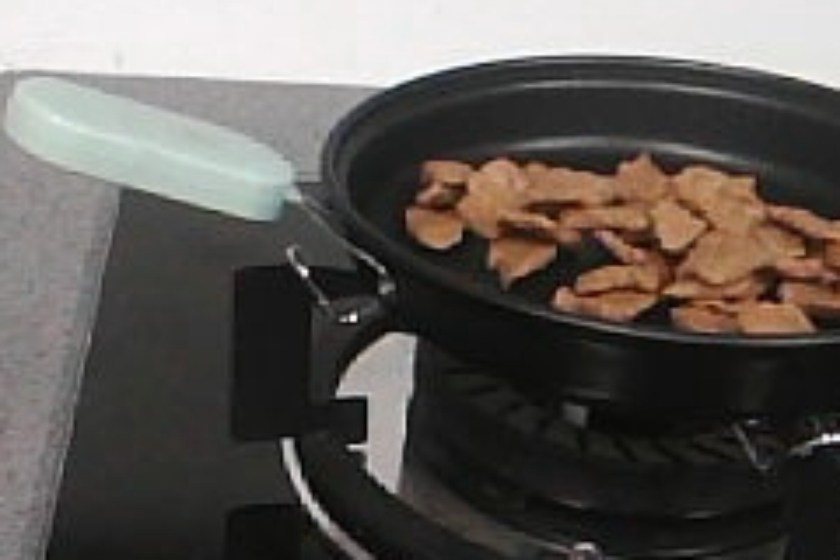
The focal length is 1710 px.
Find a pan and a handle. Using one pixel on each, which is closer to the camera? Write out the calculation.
Pan: at (824, 148), depth ≈ 47.2 cm
Handle: at (92, 131), depth ≈ 35.5 cm
Depths: 35.5 < 47.2
Closer: handle
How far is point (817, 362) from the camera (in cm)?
34.8
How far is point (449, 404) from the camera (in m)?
0.431
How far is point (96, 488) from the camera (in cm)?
44.7
